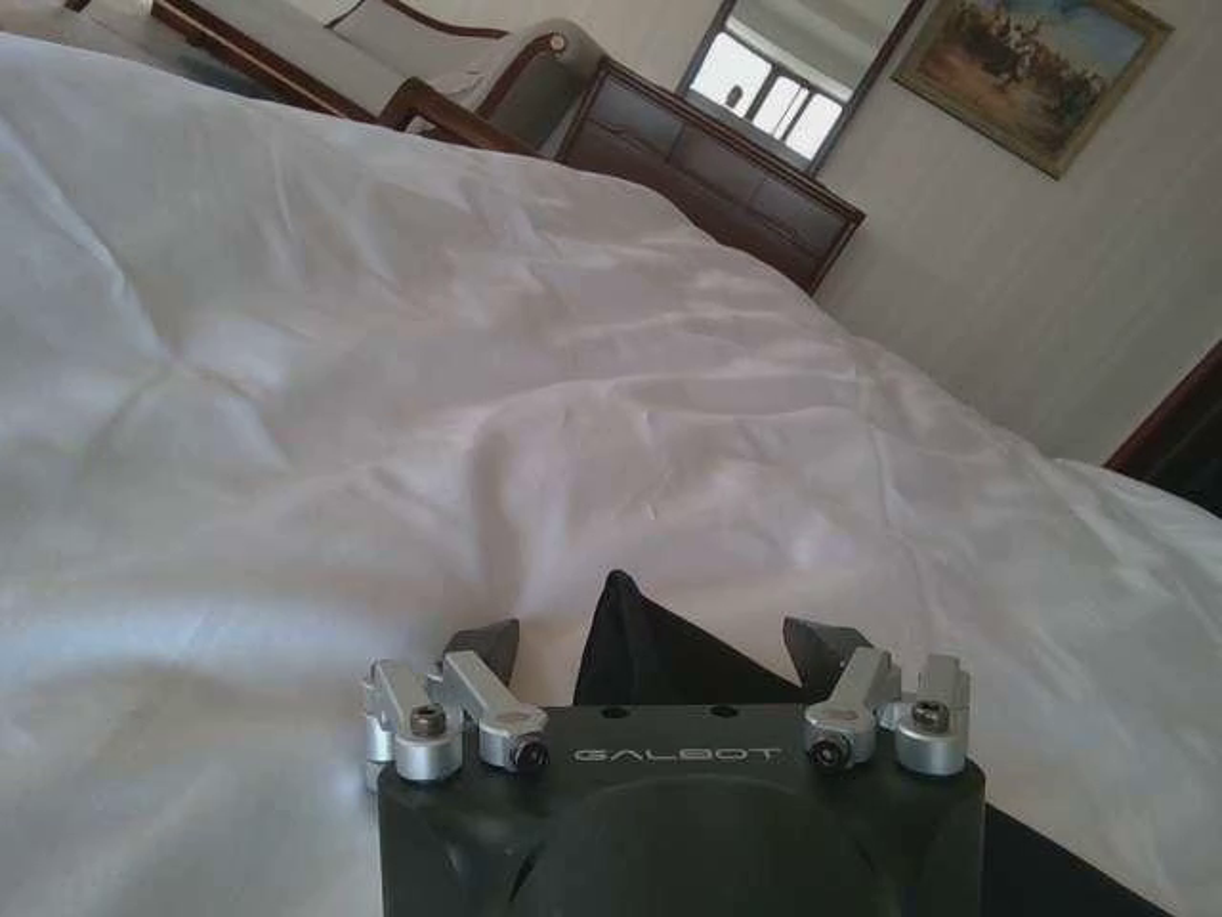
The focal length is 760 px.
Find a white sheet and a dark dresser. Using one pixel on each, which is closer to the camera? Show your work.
White sheet: pixel (354, 392), depth ~ 26.0 cm
Dark dresser: pixel (634, 132), depth ~ 285.6 cm
Depths: 26.0 < 285.6
Answer: white sheet
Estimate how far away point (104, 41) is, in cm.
260.9
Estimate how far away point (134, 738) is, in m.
0.124
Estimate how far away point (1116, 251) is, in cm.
308.1
